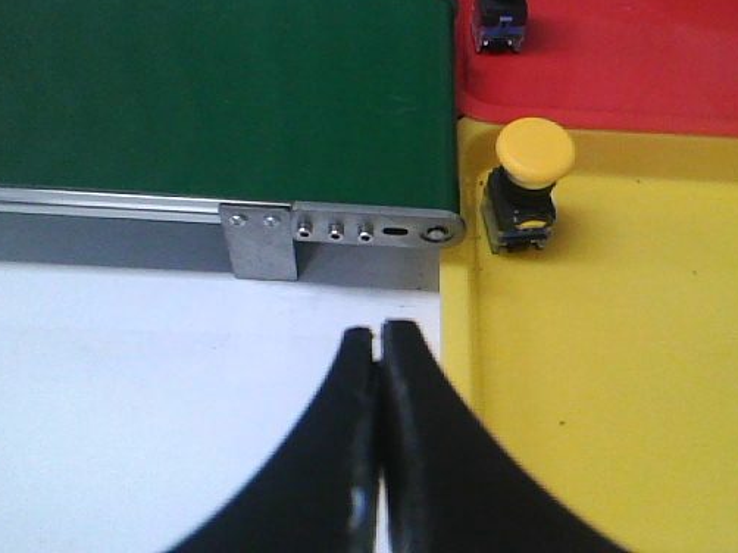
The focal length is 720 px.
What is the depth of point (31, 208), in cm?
33.7
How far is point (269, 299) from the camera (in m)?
0.378
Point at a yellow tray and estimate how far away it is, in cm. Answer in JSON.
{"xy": [656, 361], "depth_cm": 36.2}
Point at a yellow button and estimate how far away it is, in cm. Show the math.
Location: (535, 149)
Edges: (504, 167), (567, 135)
Size in the image = sqrt((567 - 504)**2 + (167 - 135)**2) = 71 px
Physical size ~ 3.5 cm
Depth = focal length * physical size / size in the image = 720 * 3.5 / 71 = 35.5 cm
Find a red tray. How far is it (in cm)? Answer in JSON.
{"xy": [690, 2], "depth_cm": 52.1}
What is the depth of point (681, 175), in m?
0.425
